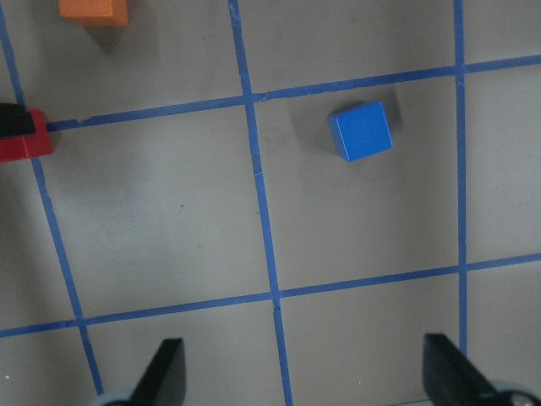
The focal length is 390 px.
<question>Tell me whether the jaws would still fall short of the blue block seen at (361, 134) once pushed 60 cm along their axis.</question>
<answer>No.</answer>
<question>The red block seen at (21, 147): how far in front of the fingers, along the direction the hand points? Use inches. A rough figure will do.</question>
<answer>9 in.</answer>
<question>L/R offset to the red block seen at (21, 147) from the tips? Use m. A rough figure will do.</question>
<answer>Left 0.26 m.</answer>
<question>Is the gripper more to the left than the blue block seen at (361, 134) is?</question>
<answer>Yes.</answer>
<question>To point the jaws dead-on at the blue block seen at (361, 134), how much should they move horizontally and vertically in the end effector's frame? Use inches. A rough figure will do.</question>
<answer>Right 3 in, up 4 in.</answer>
